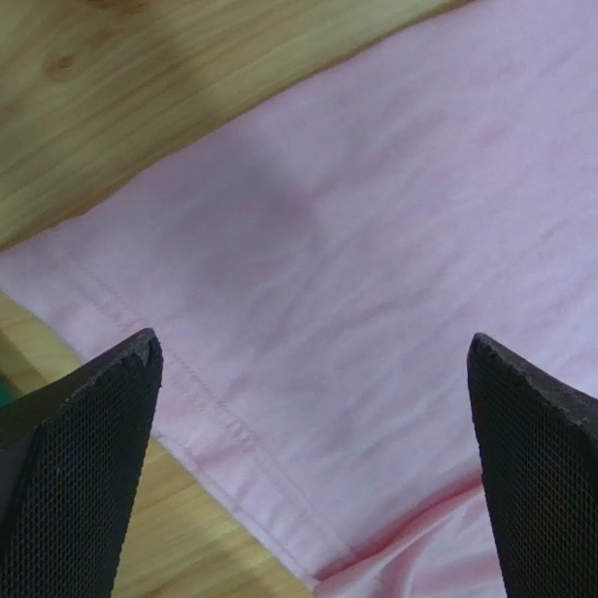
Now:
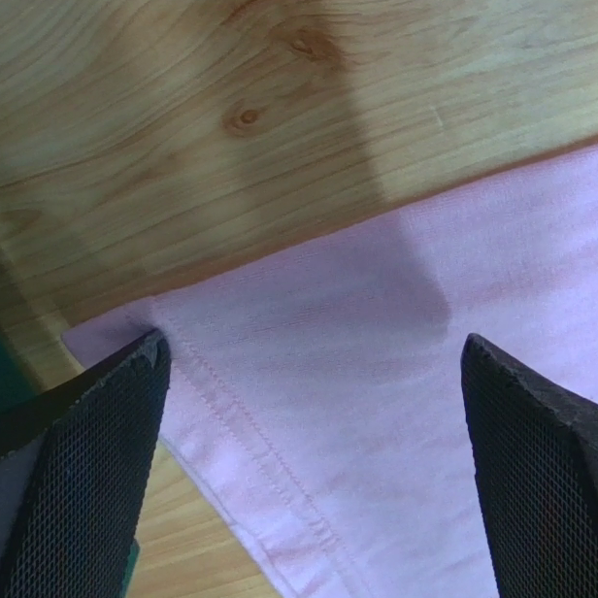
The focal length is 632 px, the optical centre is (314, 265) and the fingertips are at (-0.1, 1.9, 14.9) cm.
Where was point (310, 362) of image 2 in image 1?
[195, 272]
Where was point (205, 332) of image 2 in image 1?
[100, 259]
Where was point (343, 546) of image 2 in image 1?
[262, 445]
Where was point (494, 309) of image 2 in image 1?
[334, 201]
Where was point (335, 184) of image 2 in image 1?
[155, 109]
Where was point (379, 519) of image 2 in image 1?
[288, 416]
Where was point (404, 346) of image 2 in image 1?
[269, 247]
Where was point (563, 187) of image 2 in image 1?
[359, 85]
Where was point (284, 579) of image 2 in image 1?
[217, 484]
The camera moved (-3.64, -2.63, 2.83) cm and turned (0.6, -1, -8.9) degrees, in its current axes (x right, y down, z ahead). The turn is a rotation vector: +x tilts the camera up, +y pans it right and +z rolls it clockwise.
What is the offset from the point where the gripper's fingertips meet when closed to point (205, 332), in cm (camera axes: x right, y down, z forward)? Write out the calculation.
Match in image 1: (100, 259)
Lens distortion: small
Without the rotation = (100, 259) rotated by (-0.6, 1, 8.9) degrees = (115, 234)
Disparity in y = 234 − 332 = -98 px
Pixels from centre = 234 − 265 = -31 px
Depth = (focal length × move down − pixels from centre × move ahead) / disparity = (632 × (-2.63) − (-31) × 2.83) / (-98) = (-1662.16 − (-87.73)) / (-98) = -1574.43 / (-98) = 16.1 cm
Right of the camera = (x − centre x) × depth / focal length = (205 − 314) × 16.1 / 632 = -2.8 cm
Down from the camera = (y − centre y) × depth / focal length = (332 − 265) × 16.1 / 632 = 1.7 cm
Offset = (right, down, depth) − fingertips = (-2.8, 1.7, 16.1) − (-0.1, 1.9, 14.9) = (-2.7, -0.2, 1.2) cm
Between the fingers? maybe
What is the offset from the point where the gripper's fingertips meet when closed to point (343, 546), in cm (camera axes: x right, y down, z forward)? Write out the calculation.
Match in image 1: (262, 445)
Lens distortion: small
Without the rotation = (262, 445) rotated by (-0.6, 1, 8.9) degrees = (245, 442)
Disparity in y = 442 − 546 = -104 px
Pixels from centre = 442 − 265 = 177 px
Depth = (focal length × move down − pixels from centre × move ahead) / disparity = (632 × (-2.63) − 177 × 2.83) / (-104) = (-1662.16 − 500.91) / (-104) = -2163.07 / (-104) = 20.8 cm
Right of the camera = (x − centre x) × depth / focal length = (343 − 314) × 20.8 / 632 = 1.0 cm
Down from the camera = (y − centre y) × depth / focal length = (546 − 265) × 20.8 / 632 = 9.2 cm
Offset = (right, down, depth) − fingertips = (1.0, 9.2, 20.8) − (-0.1, 1.9, 14.9) = (1.1, 7.3, 5.9) cm
Between the fingers? no
